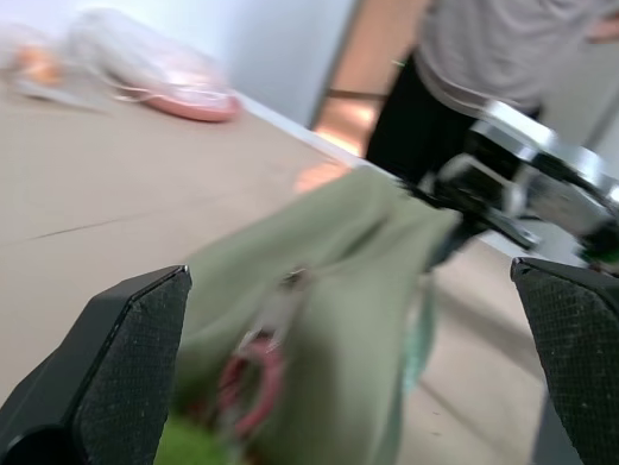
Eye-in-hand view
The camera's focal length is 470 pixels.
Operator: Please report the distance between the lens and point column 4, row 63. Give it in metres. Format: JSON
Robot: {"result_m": 0.619}
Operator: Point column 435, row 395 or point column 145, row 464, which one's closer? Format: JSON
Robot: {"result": "point column 145, row 464"}
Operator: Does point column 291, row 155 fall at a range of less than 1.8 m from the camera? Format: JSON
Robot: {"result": true}
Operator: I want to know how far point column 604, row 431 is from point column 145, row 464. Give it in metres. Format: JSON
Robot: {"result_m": 0.073}
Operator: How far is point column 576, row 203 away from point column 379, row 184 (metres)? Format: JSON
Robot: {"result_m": 0.155}
